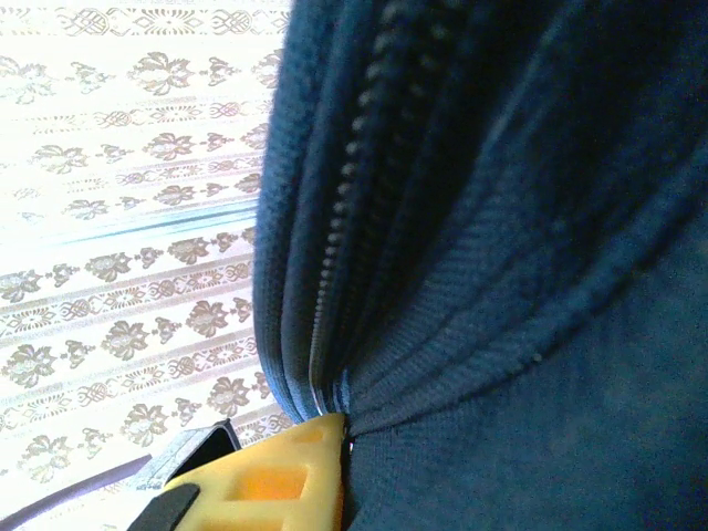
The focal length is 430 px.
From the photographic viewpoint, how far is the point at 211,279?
786 mm

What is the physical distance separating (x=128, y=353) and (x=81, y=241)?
0.210 m

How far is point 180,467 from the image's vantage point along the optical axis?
0.571 feet

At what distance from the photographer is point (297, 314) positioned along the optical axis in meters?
0.082

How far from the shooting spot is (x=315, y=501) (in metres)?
0.058

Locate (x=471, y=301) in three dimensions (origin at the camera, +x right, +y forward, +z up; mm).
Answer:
(16, 62, -5)

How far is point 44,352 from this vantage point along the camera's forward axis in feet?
2.187

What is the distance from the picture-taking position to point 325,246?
7.2 cm

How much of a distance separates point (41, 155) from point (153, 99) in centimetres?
16.3

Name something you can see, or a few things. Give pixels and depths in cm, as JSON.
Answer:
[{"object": "zip", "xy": [354, 166], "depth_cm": 6.2}]

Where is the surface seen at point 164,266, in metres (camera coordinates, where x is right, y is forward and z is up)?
(-0.343, 0.765, -0.002)

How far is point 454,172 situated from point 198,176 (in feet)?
2.296

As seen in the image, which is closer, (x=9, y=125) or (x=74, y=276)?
(x=9, y=125)

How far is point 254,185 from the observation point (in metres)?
0.783

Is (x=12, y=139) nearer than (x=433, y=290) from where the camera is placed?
No

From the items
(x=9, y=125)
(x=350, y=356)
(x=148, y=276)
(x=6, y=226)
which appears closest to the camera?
(x=350, y=356)

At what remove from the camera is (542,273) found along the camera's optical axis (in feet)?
0.181
